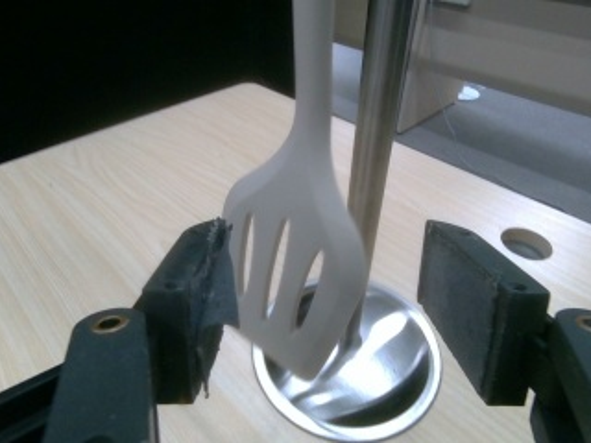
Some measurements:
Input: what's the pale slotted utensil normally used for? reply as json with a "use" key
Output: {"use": "flipping and lifting food while cooking"}
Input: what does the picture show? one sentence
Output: a robot gripper's dark fingers are open around a light grey slotted spatula, with a metal pole and a shiny round metal dish behind it on a light wood table.
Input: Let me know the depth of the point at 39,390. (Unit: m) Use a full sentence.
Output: The distance between the lens and the point at 39,390 is 0.060 metres.
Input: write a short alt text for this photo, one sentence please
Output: a slotted spatula hangs between two dark gripper fingers above a wooden table.
